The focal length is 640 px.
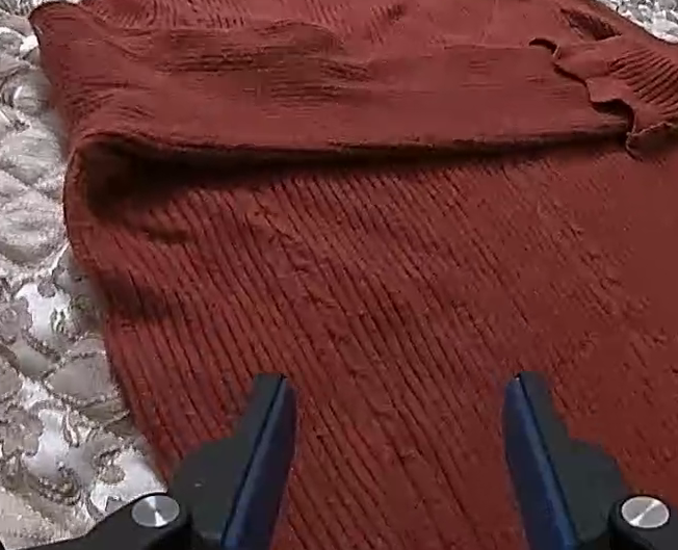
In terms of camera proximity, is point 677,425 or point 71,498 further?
point 677,425

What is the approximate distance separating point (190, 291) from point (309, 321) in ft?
0.12

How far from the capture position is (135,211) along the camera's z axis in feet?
0.65

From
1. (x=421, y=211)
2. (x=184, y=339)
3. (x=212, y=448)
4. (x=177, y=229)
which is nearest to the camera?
(x=212, y=448)

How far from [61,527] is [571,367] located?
152 millimetres

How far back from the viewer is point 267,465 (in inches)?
3.93

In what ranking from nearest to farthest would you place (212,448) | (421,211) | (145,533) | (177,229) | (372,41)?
(145,533) → (212,448) → (177,229) → (421,211) → (372,41)

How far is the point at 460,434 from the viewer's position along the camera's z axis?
167 mm

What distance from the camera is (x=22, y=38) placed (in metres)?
0.27

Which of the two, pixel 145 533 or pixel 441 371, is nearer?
pixel 145 533

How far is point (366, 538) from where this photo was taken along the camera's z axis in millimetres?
142

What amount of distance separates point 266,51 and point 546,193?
0.420ft

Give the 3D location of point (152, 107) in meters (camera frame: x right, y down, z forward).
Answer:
(-0.067, -0.058, 0.215)

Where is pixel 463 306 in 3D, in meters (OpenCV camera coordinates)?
(0.038, 0.010, 0.196)

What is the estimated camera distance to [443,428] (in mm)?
167

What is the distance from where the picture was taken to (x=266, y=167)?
0.731ft

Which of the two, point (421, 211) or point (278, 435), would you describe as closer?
point (278, 435)

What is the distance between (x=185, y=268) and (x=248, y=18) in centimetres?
15.8

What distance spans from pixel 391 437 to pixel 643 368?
0.09 metres

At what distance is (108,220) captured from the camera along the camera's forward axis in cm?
19.3

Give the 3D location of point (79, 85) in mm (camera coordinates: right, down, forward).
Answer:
(-99, -69, 220)

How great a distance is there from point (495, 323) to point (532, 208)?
0.200 ft

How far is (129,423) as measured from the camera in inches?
6.39
